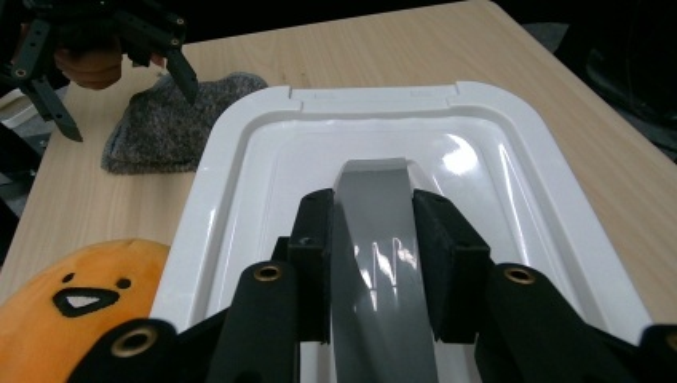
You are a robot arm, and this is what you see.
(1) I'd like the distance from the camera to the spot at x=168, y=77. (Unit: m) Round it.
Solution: 0.40 m
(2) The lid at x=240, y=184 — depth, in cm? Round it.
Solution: 17 cm
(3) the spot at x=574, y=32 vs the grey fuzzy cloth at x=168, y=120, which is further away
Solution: the spot at x=574, y=32
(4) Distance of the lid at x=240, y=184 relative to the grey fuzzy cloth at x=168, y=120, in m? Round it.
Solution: 0.19 m
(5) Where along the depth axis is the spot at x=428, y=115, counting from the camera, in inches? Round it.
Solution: 8 in
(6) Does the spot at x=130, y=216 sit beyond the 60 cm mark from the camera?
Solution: no
